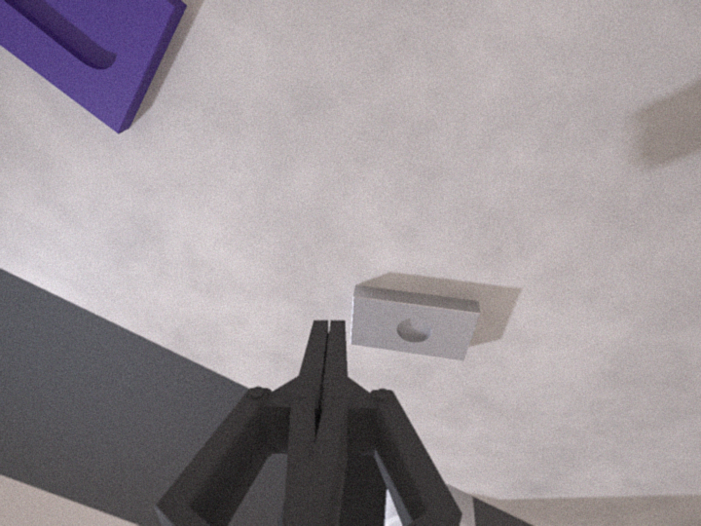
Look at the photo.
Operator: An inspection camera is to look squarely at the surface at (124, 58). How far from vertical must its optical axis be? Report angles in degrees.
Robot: 0
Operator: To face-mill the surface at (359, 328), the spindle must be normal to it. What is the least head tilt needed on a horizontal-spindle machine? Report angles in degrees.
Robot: 90
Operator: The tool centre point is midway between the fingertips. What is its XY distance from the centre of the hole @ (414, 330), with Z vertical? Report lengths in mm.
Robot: 55
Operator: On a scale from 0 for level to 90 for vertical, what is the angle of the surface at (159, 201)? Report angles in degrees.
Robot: 0
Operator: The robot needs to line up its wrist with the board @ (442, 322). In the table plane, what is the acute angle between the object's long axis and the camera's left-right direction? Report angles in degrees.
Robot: 3
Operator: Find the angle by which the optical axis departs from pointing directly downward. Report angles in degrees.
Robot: 38
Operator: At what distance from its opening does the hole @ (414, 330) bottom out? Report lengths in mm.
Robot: 4
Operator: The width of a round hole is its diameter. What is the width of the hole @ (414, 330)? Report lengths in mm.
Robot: 21
